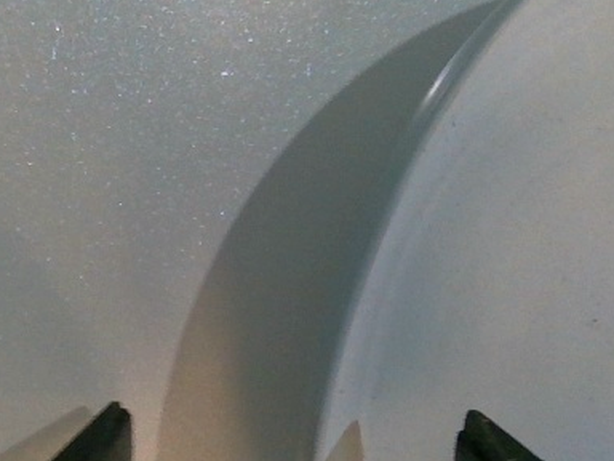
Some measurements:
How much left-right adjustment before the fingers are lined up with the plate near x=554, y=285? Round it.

right 6 centimeters

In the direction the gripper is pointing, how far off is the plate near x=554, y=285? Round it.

approx. 4 centimeters

